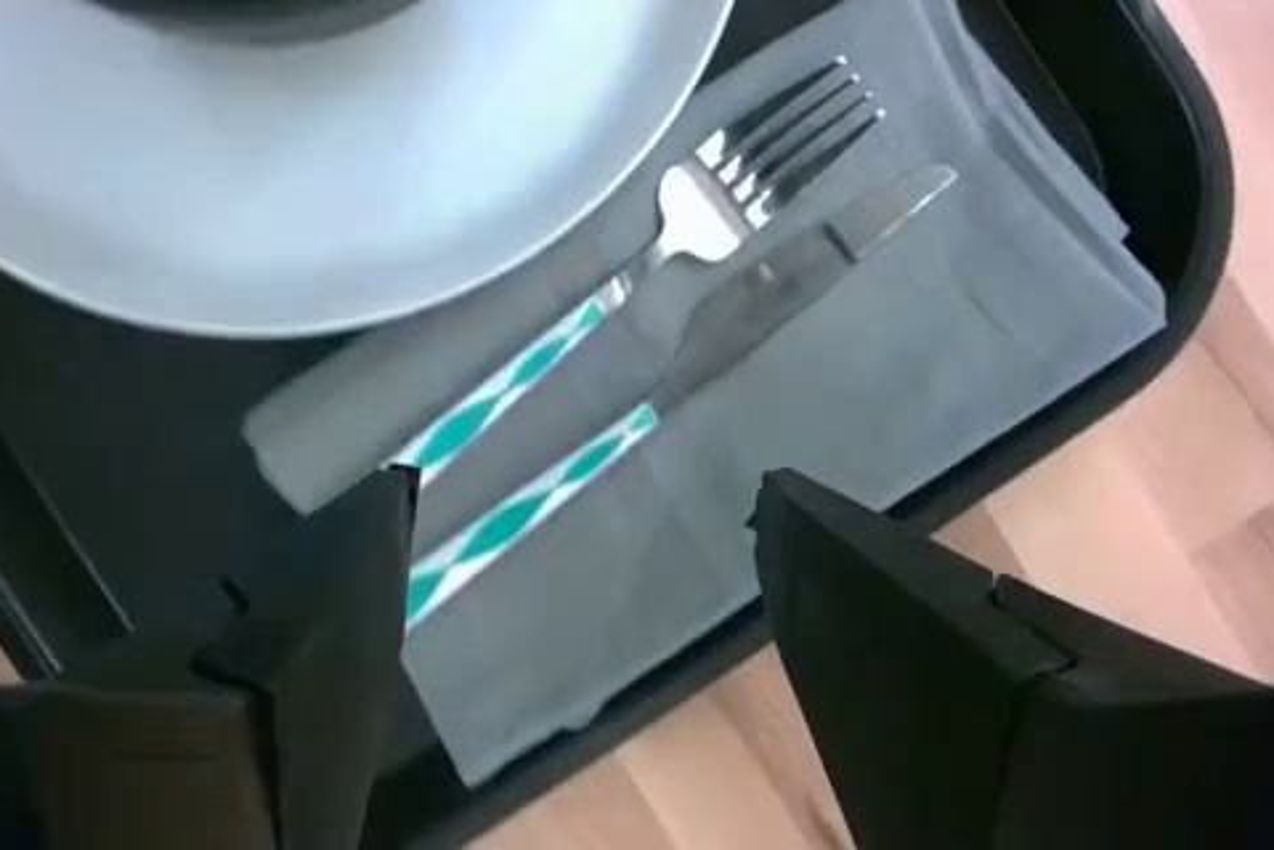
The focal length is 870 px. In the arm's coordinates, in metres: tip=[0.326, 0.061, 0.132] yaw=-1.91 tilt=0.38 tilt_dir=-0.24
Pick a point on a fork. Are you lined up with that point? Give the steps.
Fork: at (755, 147)
Going straight down, the gripper lands at: (577, 444)
Error right in the image ≈ 0.049 m
Error up in the image ≈ 0.082 m
Image right, in the arm's axes = (cos(yaw), sin(yaw)) = (cos(-1.91), sin(-1.91)) = (-0.333, -0.943)
Image up, in the arm's axes = (-sin(yaw), cos(yaw)) = (0.943, -0.333)
Move = error right * image right + error up * image up = 0.049 * (-0.333, -0.943) + 0.082 * (0.943, -0.333) = (0.061, -0.074) m
Goal = tip + move = (0.326, 0.061) + (0.061, -0.074) = (0.387, -0.013) m
Distance to move = sqrt(0.061^2 + (-0.074)^2) = 0.096 m
Lined up (within 0.02 m)? 0.096 >= 0.02, so no
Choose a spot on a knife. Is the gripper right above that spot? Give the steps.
Knife: at (792, 266)
Going straight down, the gripper lands at: (577, 444)
Error right in the image ≈ 0.060 m
Error up in the image ≈ 0.049 m
Image right, in the arm's axes = (cos(yaw), sin(yaw)) = (cos(-1.91), sin(-1.91)) = (-0.333, -0.943)
Image up, in the arm's axes = (-sin(yaw), cos(yaw)) = (0.943, -0.333)
Move = error right * image right + error up * image up = 0.060 * (-0.333, -0.943) + 0.049 * (0.943, -0.333) = (0.026, -0.073) m
Goal = tip + move = (0.326, 0.061) + (0.026, -0.073) = (0.352, -0.012) m
Distance to move = sqrt(0.026^2 + (-0.073)^2) = 0.077 m
Lined up (within 0.02 m)? 0.077 >= 0.02, so no
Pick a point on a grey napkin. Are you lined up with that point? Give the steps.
Grey napkin: at (1004, 266)
Going straight down, the gripper lands at: (577, 444)
Error right in the image ≈ 0.117 m
Error up in the image ≈ 0.049 m
Image right, in the arm's axes = (cos(yaw), sin(yaw)) = (cos(-1.91), sin(-1.91)) = (-0.333, -0.943)
Image up, in the arm's axes = (-sin(yaw), cos(yaw)) = (0.943, -0.333)
Move = error right * image right + error up * image up = 0.117 * (-0.333, -0.943) + 0.049 * (0.943, -0.333) = (0.007, -0.127) m
Goal = tip + move = (0.326, 0.061) + (0.007, -0.127) = (0.333, -0.066) m
Distance to move = sqrt(0.007^2 + (-0.127)^2) = 0.127 m
Lined up (within 0.02 m)? 0.127 >= 0.02, so no
